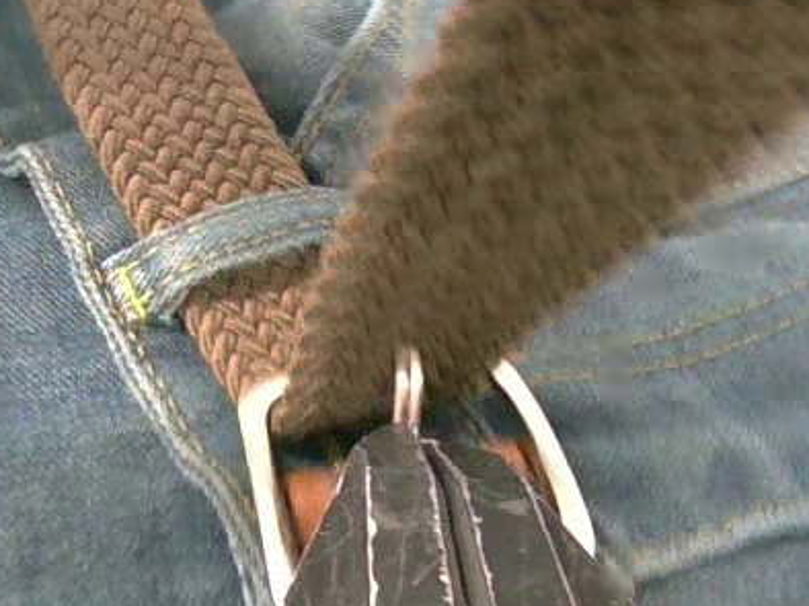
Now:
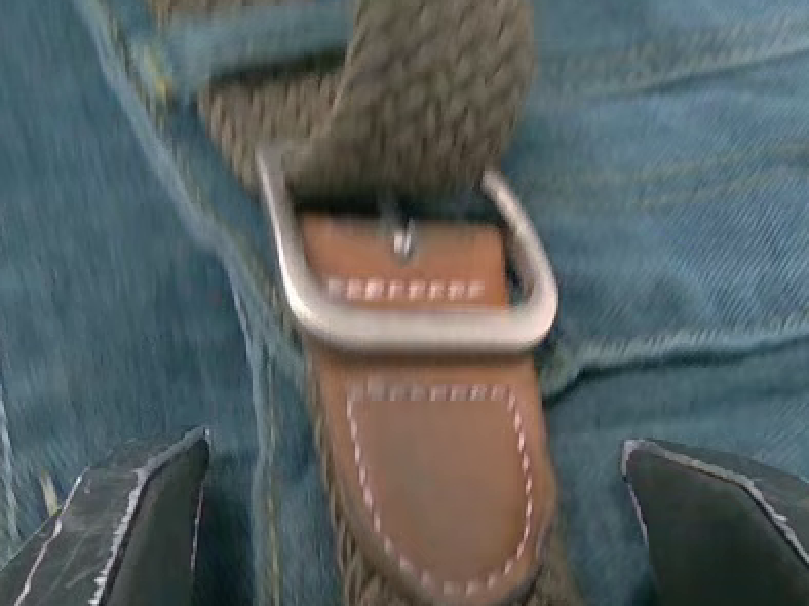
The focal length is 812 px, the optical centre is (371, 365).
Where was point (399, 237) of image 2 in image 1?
moved
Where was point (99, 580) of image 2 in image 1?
on the gripper
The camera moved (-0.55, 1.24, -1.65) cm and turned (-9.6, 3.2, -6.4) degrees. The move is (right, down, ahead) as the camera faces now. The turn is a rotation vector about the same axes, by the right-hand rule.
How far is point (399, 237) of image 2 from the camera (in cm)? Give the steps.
Same point in image 1: it moved, so can't triangulate
Estimated depth ≈ 11.6 cm
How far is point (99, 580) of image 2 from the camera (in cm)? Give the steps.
Same point in image 1: it moves with the camera, so can't triangulate
Estimated depth ≈ 6.7 cm
